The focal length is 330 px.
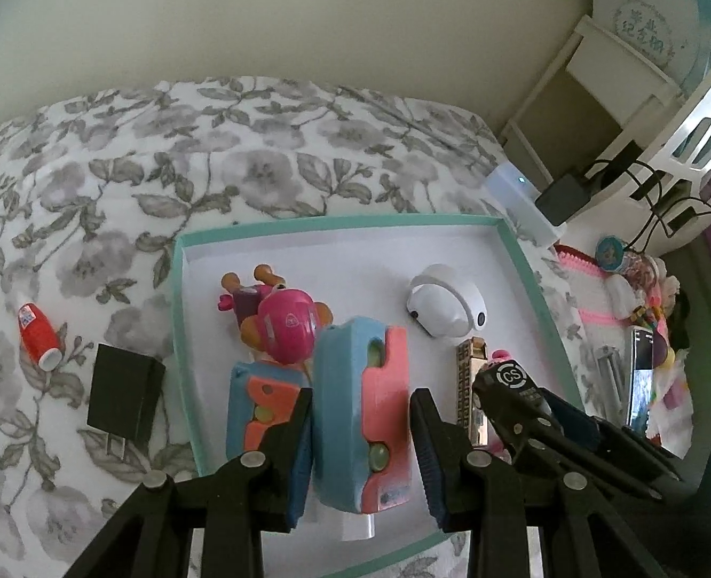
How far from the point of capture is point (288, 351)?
0.157 metres

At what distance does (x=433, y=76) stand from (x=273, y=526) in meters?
0.569

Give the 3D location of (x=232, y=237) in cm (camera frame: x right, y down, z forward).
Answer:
(-8.6, -3.7, 21.8)

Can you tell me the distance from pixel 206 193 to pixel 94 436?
21.1cm

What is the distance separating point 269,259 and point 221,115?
0.676ft

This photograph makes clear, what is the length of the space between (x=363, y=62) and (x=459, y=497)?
51.4cm

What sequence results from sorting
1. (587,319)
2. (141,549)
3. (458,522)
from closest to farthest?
(141,549)
(458,522)
(587,319)

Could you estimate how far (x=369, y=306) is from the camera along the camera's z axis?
24.4 cm

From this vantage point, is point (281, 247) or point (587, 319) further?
point (587, 319)

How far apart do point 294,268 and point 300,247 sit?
0.020 m

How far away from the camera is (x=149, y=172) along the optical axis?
9.61 inches

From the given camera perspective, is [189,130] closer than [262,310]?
No

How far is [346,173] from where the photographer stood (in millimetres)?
301

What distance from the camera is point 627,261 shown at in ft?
1.204

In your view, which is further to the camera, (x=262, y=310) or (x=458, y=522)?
(x=262, y=310)

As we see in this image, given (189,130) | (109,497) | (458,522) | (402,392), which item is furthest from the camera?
(189,130)

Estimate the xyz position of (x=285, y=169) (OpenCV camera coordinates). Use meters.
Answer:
(-0.064, -0.110, 0.283)

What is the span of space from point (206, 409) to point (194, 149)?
24.1cm

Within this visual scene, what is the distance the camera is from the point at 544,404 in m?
0.145

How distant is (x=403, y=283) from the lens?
262mm

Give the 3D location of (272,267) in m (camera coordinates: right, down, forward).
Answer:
(-0.061, -0.016, 0.235)

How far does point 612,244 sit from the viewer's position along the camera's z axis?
37.8cm

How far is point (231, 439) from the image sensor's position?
15.1 centimetres
